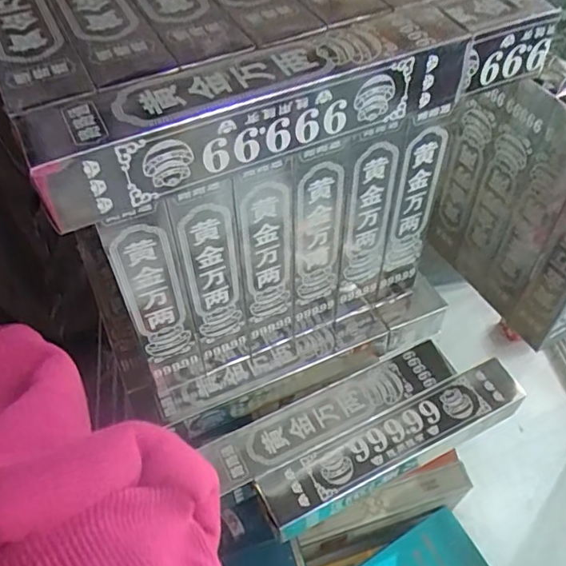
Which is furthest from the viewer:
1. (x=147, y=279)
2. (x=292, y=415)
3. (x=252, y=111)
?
(x=292, y=415)

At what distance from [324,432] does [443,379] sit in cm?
11.2

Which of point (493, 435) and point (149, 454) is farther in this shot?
point (493, 435)

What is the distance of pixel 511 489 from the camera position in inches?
26.39

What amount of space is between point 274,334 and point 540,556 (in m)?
0.41

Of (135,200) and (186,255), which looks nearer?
(135,200)

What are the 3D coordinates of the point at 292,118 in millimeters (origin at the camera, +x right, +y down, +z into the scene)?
(5, -83, 291)

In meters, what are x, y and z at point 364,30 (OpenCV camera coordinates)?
(0.044, -0.136, 0.310)

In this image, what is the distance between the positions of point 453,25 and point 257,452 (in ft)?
1.05

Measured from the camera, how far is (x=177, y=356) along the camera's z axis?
44.5 centimetres

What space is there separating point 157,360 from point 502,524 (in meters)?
0.46

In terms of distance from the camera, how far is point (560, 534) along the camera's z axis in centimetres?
63.7

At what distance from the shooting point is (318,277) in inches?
17.89

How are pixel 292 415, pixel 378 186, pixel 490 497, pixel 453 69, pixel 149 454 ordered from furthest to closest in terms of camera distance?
1. pixel 490 497
2. pixel 292 415
3. pixel 378 186
4. pixel 453 69
5. pixel 149 454

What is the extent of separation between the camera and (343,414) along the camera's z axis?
1.493 feet

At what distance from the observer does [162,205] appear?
329 mm

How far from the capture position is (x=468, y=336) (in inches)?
31.18

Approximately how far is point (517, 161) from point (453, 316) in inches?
14.82

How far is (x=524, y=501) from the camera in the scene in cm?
66.1

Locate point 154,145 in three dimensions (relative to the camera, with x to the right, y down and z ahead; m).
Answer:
(-0.059, -0.063, 0.264)

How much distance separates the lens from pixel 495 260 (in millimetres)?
533

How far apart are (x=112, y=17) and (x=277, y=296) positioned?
0.22 m

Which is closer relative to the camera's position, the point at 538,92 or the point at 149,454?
the point at 149,454
